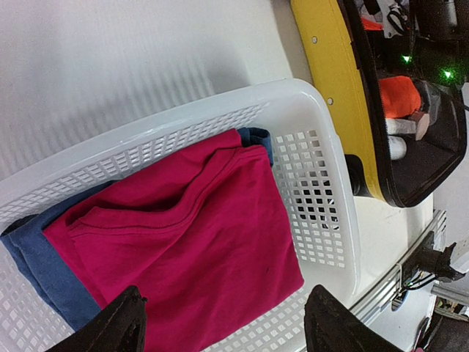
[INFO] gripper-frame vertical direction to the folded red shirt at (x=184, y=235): Down.
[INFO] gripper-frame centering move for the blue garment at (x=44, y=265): 6.4 in to the left / 2.3 in down.
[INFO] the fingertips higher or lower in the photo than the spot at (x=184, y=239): Lower.
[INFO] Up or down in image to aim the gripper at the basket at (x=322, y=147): Up.
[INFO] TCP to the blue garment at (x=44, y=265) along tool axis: 2.2 in.
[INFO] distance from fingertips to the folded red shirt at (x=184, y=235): 5.5 in.
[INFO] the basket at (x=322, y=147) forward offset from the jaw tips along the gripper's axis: 6.0 in.
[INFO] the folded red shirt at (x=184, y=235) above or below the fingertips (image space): Above.
